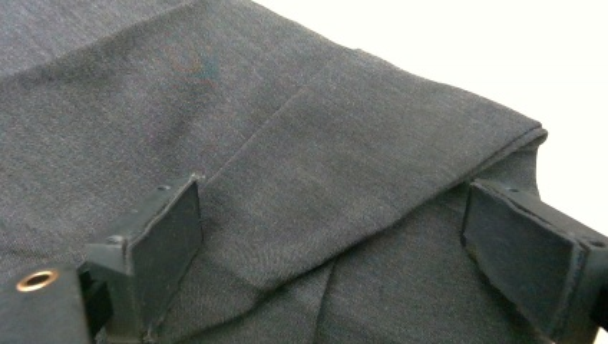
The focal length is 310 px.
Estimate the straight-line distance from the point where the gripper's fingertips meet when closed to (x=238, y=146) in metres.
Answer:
0.037

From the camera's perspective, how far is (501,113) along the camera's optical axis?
0.106 metres

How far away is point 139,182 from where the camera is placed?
0.110 m

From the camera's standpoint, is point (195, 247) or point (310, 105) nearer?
point (195, 247)

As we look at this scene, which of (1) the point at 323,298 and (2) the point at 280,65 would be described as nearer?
(1) the point at 323,298

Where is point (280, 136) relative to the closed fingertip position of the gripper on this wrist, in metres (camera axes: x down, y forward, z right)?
(-0.019, 0.000, -0.017)

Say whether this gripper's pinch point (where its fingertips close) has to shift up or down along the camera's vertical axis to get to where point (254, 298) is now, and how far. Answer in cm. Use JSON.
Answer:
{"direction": "down", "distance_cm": 3.1}

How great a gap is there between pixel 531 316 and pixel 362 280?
0.042m

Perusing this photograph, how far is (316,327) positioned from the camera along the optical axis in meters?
0.089

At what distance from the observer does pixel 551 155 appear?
0.433 ft

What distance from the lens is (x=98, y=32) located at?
0.471 feet

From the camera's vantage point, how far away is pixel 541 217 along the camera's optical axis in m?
0.069

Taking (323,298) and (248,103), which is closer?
(323,298)

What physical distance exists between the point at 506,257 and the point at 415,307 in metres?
0.029

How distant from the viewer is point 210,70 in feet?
0.435

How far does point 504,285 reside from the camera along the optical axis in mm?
79

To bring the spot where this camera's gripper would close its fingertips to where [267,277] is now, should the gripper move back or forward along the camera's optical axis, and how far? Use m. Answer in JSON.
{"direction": "back", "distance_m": 0.021}

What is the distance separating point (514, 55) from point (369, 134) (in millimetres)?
95

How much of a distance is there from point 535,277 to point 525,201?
0.018m

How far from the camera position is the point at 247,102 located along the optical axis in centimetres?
12.4

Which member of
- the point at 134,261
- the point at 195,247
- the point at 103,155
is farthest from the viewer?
the point at 103,155

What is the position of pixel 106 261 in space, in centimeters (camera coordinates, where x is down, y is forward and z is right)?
(1.8, 6.1, -3.9)

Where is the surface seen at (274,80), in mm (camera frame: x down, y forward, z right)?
(-37, 127, -12)

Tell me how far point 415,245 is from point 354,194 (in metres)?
0.025

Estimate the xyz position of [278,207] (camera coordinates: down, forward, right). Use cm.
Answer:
(1.2, 10.1, -0.8)

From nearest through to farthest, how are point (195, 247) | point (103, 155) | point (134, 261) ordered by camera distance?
1. point (134, 261)
2. point (195, 247)
3. point (103, 155)

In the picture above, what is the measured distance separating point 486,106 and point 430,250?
55mm
